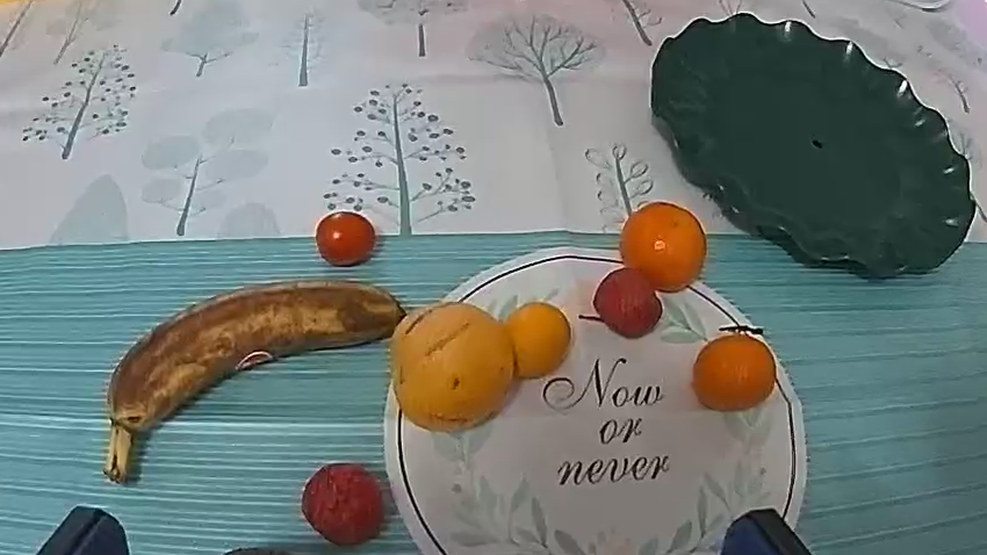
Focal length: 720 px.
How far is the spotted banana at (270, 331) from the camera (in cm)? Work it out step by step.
Real size ≈ 13.3 cm
Opposite edges: (109, 419), (359, 283)
Apparent size = √((359 − 109)² + (419 − 283)²) = 285 px
Distance from the camera = focal length × real size / apparent size = 720 × 13.3 / 285 = 33.6 cm
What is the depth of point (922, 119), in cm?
41.7
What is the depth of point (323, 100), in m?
0.451
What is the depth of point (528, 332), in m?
0.321
